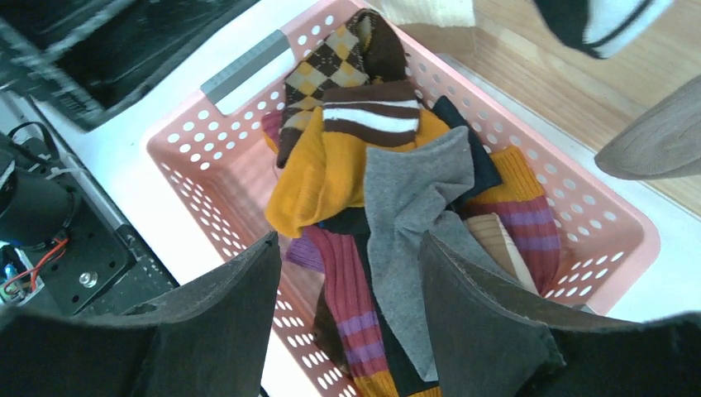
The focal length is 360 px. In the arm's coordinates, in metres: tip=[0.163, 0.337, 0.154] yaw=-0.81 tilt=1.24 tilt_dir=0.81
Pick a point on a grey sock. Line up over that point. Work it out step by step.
Grey sock: at (417, 179)
Where the gripper would land: (367, 269)
Offset right in the image ≈ 0.033 m
Offset up in the image ≈ 0.052 m
Image right, in the arm's axes = (cos(yaw), sin(yaw)) = (cos(-0.81), sin(-0.81)) = (0.689, -0.724)
Image up, in the arm's axes = (-sin(yaw), cos(yaw)) = (0.724, 0.689)
Move = offset right * image right + offset up * image up = 0.033 * (0.689, -0.724) + 0.052 * (0.724, 0.689) = (0.060, 0.012) m
Target = tip + move = (0.163, 0.337) + (0.060, 0.012) = (0.223, 0.349) m
Length of the move = sqrt(0.060^2 + 0.012^2) = 0.061 m
Lined up already (within 0.02 m)? 0.061 >= 0.02, so no
